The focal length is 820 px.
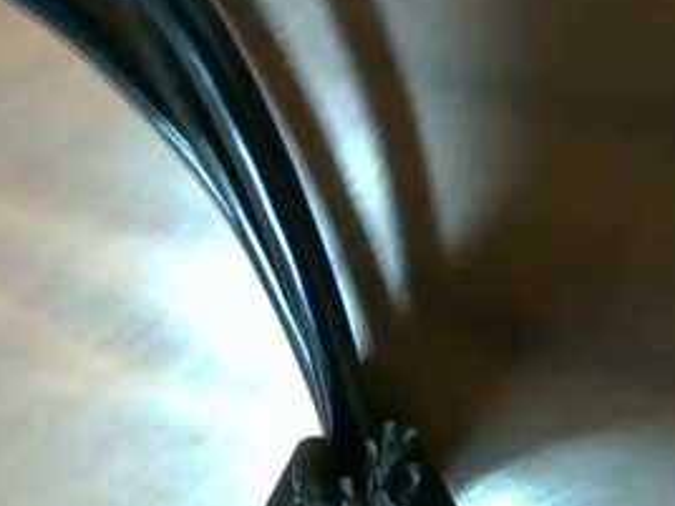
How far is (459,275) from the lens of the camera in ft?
0.286

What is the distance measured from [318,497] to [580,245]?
36 millimetres

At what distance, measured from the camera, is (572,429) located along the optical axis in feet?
0.302

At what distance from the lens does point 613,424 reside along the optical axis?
0.090 meters

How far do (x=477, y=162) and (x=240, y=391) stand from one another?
44mm

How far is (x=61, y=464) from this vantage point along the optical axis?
0.401 feet

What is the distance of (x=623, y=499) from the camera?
3.71 inches

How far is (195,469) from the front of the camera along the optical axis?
0.113m

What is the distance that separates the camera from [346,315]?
92mm

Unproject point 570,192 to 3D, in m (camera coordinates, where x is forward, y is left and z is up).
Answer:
(0.079, -0.023, 0.006)

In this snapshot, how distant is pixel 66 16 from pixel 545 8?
4.9 centimetres

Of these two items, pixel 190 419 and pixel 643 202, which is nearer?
pixel 643 202

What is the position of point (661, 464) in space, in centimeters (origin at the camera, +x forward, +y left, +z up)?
(9.1, -3.6, -2.3)

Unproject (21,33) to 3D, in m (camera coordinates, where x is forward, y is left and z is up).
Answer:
(0.091, 0.035, 0.025)

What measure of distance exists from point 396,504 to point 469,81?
0.041 metres

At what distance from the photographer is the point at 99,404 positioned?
114 millimetres

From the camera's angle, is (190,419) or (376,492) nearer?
(376,492)

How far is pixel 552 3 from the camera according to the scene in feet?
0.236

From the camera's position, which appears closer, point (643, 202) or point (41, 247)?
point (643, 202)

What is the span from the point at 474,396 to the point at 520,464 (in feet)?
0.035
